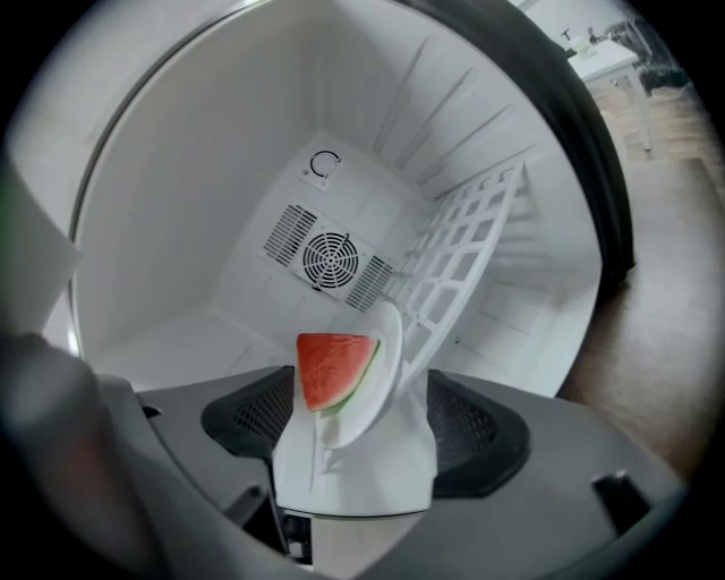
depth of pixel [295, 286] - 25.1 centimeters
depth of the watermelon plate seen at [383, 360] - 13.4 centimeters
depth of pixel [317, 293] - 26.0 centimeters
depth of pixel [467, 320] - 27.9 centimeters
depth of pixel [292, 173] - 22.2 centimeters
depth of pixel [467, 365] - 23.3 centimeters
